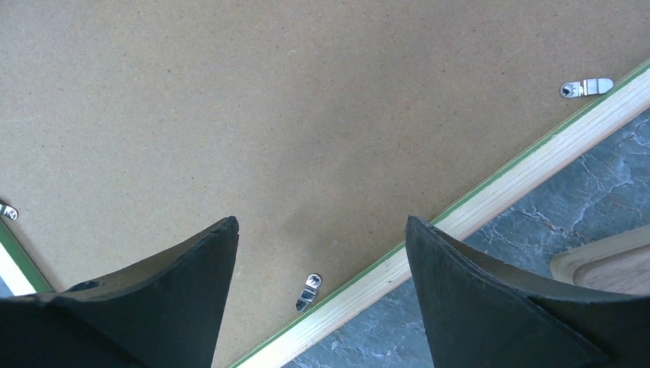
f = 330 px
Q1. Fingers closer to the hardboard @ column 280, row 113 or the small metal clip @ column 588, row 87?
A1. the hardboard

